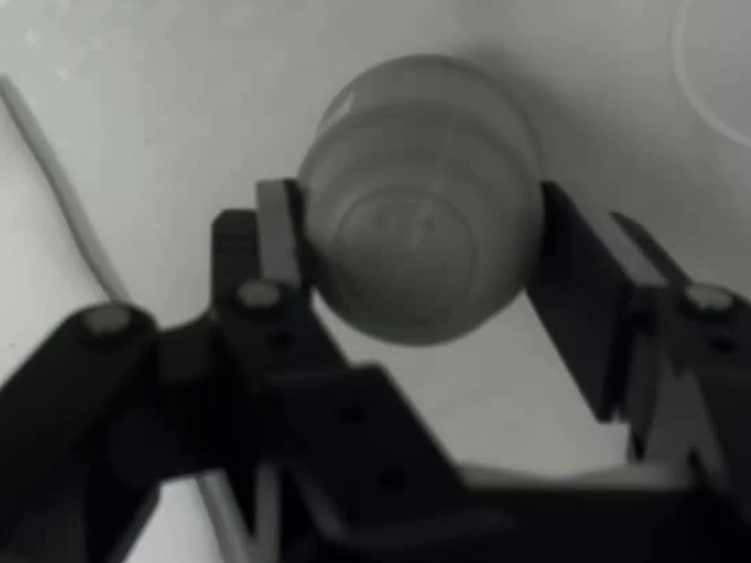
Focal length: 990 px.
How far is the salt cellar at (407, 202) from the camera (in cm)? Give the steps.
Physical span ≈ 4.0 cm
Endpoints: (304, 217), (543, 184)
Span in the image = √((543 − 304)² + (217 − 184)²) = 241 px
Depth = focal length × physical span / span in the image = 990 × 4.0 / 241 = 16.4 cm
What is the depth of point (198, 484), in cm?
24.5
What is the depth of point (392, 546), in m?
0.080
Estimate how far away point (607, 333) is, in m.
0.139
